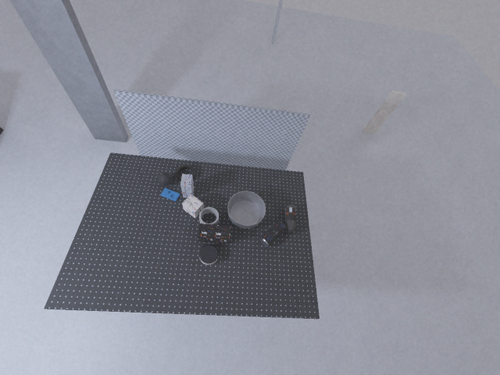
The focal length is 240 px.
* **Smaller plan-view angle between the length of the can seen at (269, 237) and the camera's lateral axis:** 45 deg
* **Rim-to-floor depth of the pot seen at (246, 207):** 71mm
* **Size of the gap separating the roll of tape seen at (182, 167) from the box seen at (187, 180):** 30mm
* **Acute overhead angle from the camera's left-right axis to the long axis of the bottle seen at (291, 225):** 84 deg
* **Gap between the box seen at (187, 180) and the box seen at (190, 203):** 15mm
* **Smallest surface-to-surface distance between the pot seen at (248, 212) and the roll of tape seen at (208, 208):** 44mm
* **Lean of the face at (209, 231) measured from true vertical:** 90 deg
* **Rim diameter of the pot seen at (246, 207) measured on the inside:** 179mm
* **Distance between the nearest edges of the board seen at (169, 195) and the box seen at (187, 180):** 17mm
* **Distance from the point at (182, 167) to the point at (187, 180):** 187mm
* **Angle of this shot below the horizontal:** 58 deg
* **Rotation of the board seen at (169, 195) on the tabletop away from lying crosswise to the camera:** 20 deg
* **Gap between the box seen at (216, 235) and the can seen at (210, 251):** 18mm
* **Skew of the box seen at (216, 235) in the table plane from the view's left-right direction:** 2 deg
